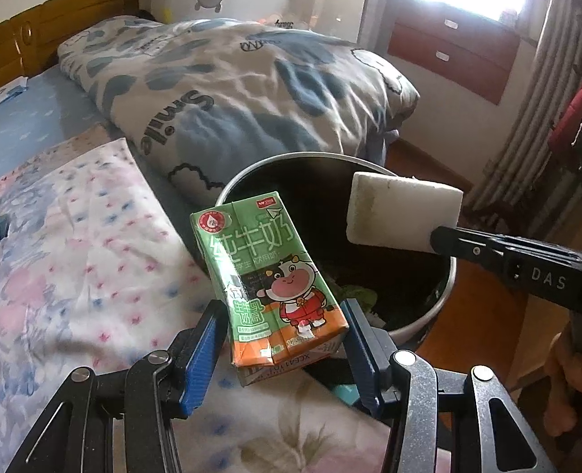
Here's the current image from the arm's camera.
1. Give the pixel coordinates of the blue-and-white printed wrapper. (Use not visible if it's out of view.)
not visible
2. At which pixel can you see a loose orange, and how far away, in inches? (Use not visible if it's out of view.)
not visible
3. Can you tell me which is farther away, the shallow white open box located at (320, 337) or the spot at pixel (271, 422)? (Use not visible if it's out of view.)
not visible
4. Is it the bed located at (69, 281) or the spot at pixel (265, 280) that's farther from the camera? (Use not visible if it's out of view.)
Looks like the bed located at (69, 281).
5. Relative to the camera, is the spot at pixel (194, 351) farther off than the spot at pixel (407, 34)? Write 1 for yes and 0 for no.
0
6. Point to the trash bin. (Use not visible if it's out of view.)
(420, 322)
